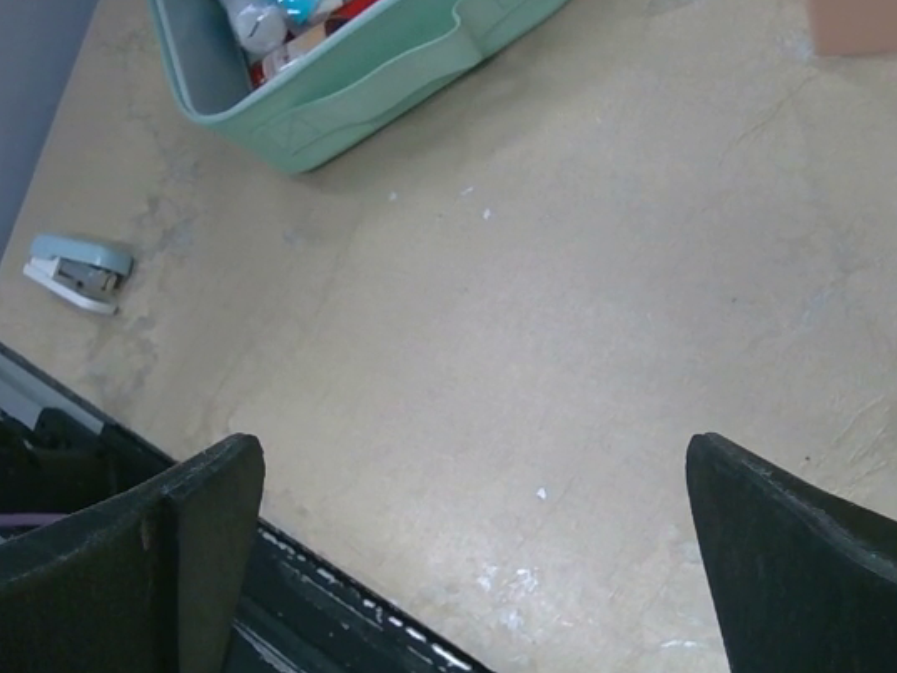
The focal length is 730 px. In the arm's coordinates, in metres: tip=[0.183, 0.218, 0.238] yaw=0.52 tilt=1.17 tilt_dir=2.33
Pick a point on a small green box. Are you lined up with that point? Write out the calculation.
Small green box: pixel (450, 19)
Where the gripper would land if lowered vertically: (708, 493)
Offset right in the picture ≈ -0.109 m
Offset up in the picture ≈ 0.257 m
Picture right, in the arm's axes = (cos(yaw), sin(yaw)) = (cos(0.52), sin(0.52)) = (0.868, 0.497)
Picture up, in the arm's axes = (-sin(yaw), cos(yaw)) = (-0.497, 0.868)
Move = offset right * picture right + offset up * picture up = -0.109 * (0.868, 0.497) + 0.257 * (-0.497, 0.868) = (-0.222, 0.169) m
New position = tip + move = (0.183, 0.218) + (-0.222, 0.169) = (-0.039, 0.387) m
Length of the move = sqrt((-0.222)^2 + 0.169^2) = 0.279 m
Lined up (within 0.02 m)? 0.279 >= 0.02, so no
